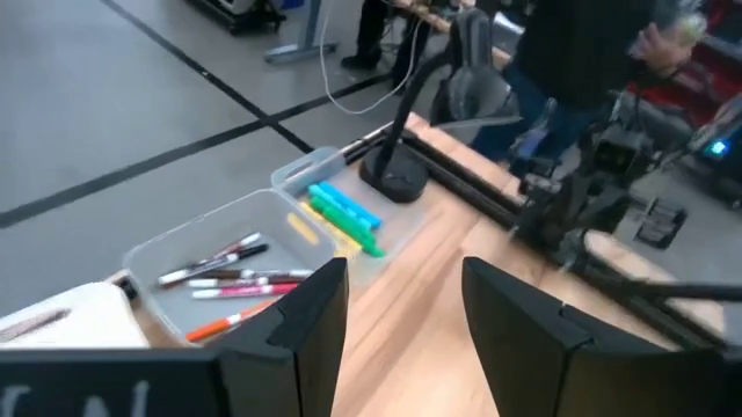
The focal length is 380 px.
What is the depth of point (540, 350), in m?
0.067
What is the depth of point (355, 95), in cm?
269.6
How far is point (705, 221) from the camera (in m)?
2.863
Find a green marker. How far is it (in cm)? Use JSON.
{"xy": [346, 224], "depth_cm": 57.4}
